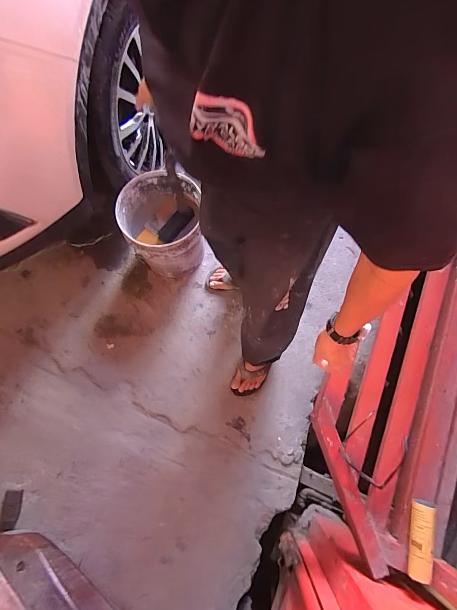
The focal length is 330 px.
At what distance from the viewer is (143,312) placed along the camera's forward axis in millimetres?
1321

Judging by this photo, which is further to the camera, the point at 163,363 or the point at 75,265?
the point at 75,265

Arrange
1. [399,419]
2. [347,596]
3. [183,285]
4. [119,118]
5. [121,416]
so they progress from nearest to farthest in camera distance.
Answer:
[347,596], [399,419], [119,118], [121,416], [183,285]

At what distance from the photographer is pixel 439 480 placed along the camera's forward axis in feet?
2.574

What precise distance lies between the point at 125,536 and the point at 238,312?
33.21 inches

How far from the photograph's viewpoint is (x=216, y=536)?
1.059m

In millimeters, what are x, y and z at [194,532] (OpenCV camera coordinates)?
(-109, 737, 1068)

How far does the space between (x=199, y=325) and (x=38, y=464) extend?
0.734 metres

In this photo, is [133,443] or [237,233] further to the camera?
[133,443]

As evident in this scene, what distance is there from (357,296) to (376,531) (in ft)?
2.105

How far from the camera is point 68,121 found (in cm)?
82.5

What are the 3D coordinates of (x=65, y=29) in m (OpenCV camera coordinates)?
(-0.361, -0.608, 0.727)

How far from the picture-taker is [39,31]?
69.6 cm

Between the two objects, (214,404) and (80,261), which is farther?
(80,261)

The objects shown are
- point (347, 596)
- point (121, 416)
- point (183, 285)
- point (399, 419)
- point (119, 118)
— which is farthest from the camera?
point (183, 285)

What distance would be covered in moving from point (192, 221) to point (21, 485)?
107.9 cm

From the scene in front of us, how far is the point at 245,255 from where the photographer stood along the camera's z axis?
0.730m

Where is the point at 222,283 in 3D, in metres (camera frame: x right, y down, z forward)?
(-0.025, -0.085, 1.315)

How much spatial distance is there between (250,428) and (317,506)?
0.370 metres

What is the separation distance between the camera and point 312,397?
1203 mm

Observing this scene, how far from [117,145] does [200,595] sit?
1.431 metres

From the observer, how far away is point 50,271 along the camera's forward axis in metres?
1.364

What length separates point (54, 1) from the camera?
0.696m
